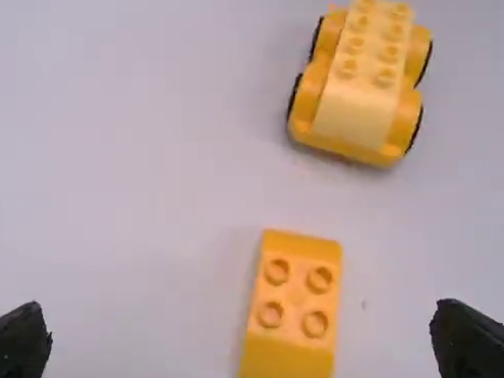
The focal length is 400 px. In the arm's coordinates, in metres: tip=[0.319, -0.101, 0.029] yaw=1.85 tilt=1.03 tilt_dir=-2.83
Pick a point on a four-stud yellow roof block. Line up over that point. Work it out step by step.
Four-stud yellow roof block: at (287, 359)
Going straight down, the gripper lands at: (248, 359)
Gap right in the picture: about 0.014 m
Gap up in the picture: about 0.000 m
Picture right, in the arm's axes = (cos(yaw), sin(yaw)) = (cos(1.85), sin(1.85)) = (-0.276, 0.961)
Picture up, in the arm's axes = (-sin(yaw), cos(yaw)) = (-0.961, -0.276)
Move = gap right * picture right + gap up * picture up = 0.014 * (-0.276, 0.961) + 0.000 * (-0.961, -0.276) = (-0.004, 0.013) m
Goal = tip + move = (0.319, -0.101) + (-0.004, 0.013) = (0.315, -0.088) m
Distance to move = sqrt((-0.004)^2 + 0.013^2) = 0.014 m
Already lined up (within 0.02 m)? 0.014 < 0.02, so yes
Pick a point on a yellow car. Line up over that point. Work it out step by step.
Yellow car: at (355, 103)
Going straight down, the gripper lands at: (248, 359)
Gap right in the picture: about 0.048 m
Gap up in the picture: about 0.100 m
Picture right, in the arm's axes = (cos(yaw), sin(yaw)) = (cos(1.85), sin(1.85)) = (-0.276, 0.961)
Picture up, in the arm's axes = (-sin(yaw), cos(yaw)) = (-0.961, -0.276)
Move = gap right * picture right + gap up * picture up = 0.048 * (-0.276, 0.961) + 0.100 * (-0.961, -0.276) = (-0.109, 0.019) m
Goal = tip + move = (0.319, -0.101) + (-0.109, 0.019) = (0.210, -0.082) m
Distance to move = sqrt((-0.109)^2 + 0.019^2) = 0.111 m
Already lined up (within 0.02 m)? 0.111 >= 0.02, so no
